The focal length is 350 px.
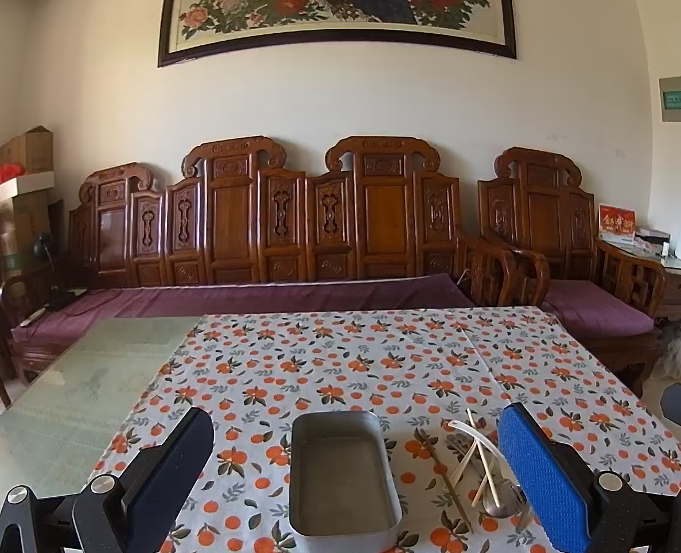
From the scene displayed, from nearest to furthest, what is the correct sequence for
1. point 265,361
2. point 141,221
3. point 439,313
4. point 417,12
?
point 265,361, point 439,313, point 417,12, point 141,221

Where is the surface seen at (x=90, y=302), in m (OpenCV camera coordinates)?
(-1.227, 0.093, 1.411)

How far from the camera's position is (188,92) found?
1.49 m

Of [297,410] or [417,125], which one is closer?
[297,410]

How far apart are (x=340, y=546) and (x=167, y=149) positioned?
5.951 ft

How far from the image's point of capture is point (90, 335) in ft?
2.77

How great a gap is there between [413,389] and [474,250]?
2.851ft

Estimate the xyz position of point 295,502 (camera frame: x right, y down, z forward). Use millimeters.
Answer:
(-57, 268, 357)

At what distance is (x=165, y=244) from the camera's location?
1593 mm

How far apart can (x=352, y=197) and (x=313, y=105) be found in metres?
0.49

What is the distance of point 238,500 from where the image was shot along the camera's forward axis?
0.38 meters

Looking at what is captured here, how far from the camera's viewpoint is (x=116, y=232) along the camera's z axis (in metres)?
1.60

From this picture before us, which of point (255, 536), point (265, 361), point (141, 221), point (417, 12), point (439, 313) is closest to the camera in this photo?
point (255, 536)

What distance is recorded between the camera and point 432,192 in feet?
5.08

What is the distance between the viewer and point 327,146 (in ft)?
5.16

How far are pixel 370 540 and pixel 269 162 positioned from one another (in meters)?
1.54

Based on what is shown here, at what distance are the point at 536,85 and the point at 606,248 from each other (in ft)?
2.99

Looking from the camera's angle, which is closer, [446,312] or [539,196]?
[446,312]

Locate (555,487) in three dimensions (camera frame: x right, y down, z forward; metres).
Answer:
(0.055, 0.053, 0.066)

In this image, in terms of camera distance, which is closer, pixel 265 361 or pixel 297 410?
pixel 297 410

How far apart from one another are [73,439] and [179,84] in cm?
166.4

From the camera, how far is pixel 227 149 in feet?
5.04

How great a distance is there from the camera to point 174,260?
1594 mm
